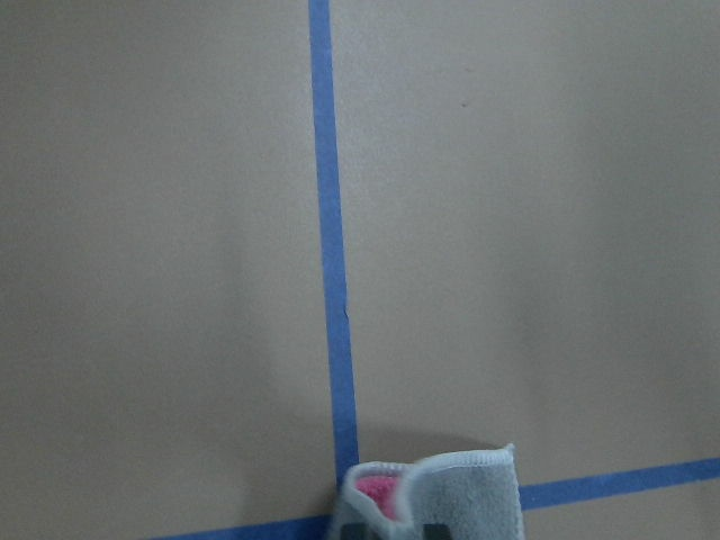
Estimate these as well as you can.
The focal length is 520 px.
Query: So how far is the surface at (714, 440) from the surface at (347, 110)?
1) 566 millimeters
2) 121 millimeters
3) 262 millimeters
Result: 3
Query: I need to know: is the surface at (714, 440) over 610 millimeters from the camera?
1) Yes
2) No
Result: 2
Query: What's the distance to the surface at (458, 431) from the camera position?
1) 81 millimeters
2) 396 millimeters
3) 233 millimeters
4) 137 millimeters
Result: 3
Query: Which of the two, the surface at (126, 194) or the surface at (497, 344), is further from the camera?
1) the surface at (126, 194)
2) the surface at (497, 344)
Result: 2
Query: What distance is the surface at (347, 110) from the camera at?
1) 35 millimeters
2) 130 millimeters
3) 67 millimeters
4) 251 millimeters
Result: 4
